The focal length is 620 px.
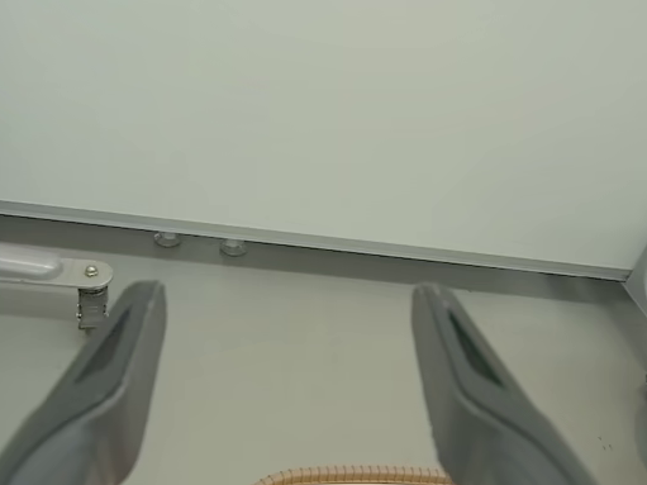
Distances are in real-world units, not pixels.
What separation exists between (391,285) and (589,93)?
34.4cm

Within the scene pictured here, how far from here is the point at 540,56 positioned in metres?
0.706

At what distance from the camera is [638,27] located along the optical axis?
0.699 metres

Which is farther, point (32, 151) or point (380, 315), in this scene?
point (380, 315)

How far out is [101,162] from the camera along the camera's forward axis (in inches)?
28.33

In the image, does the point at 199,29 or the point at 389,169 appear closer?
the point at 199,29

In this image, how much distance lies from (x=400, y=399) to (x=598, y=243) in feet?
1.203

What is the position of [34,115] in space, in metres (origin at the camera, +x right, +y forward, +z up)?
(-0.327, 0.677, 0.145)

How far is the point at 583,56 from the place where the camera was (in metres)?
0.710

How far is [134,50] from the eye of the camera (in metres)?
0.648

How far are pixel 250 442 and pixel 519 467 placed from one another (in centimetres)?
58.9

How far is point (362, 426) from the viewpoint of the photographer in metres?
0.671

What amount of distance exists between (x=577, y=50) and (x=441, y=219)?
0.814 feet

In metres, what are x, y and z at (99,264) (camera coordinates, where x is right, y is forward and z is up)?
(-0.255, 0.685, -0.024)

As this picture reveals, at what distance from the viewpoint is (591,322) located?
0.910 meters

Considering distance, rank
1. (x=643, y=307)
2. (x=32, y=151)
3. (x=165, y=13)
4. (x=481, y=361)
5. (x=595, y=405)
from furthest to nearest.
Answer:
(x=643, y=307) → (x=595, y=405) → (x=32, y=151) → (x=165, y=13) → (x=481, y=361)

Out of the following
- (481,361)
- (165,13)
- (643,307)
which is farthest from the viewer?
(643,307)

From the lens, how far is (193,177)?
0.745m

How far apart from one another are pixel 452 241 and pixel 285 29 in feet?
1.175

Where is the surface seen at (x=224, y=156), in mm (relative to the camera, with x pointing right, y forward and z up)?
(-117, 731, 103)

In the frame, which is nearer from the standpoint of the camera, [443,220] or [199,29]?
[199,29]

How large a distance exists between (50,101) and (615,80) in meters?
0.640

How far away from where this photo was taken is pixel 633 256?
0.885 m
